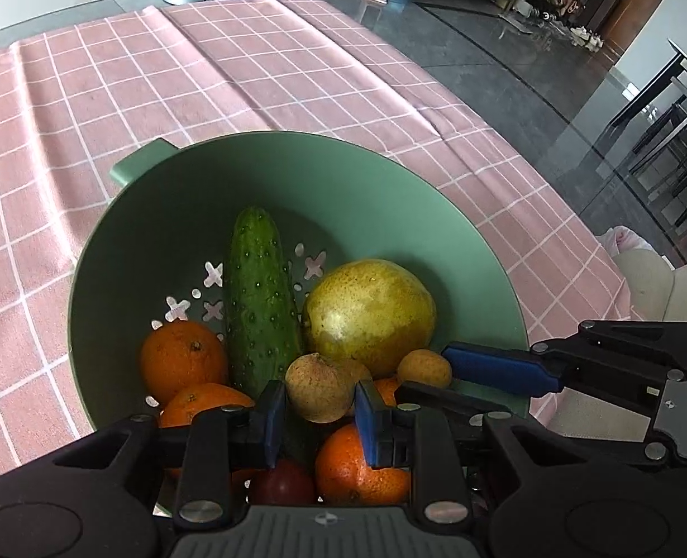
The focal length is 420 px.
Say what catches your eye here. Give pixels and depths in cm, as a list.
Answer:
- bumpy cucumber [262, 309]: 19.2 cm
- dark red fruit [280, 483]: 14.3 cm
- orange [182, 359]: 17.0 cm
- small brown fruit [316, 387]: 14.4 cm

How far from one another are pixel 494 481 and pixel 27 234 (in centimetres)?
27.8

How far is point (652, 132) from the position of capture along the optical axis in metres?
2.220

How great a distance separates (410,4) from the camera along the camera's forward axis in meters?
1.933

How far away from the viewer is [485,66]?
1.732 metres

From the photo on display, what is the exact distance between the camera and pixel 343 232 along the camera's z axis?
252mm

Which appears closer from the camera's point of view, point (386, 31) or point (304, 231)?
point (304, 231)

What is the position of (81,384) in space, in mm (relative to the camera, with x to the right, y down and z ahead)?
(-84, 33, 112)

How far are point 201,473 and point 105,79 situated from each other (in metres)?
0.376

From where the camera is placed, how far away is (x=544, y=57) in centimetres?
238.8

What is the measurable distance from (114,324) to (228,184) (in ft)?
0.306

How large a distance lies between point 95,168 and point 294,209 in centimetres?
15.3

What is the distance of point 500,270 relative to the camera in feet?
0.666

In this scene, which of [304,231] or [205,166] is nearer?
[205,166]

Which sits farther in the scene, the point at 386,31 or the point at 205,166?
the point at 386,31

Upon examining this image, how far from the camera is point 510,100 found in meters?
1.597

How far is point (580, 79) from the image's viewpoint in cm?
251.6

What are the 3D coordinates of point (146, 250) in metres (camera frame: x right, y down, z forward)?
(-0.091, -0.014, 0.178)
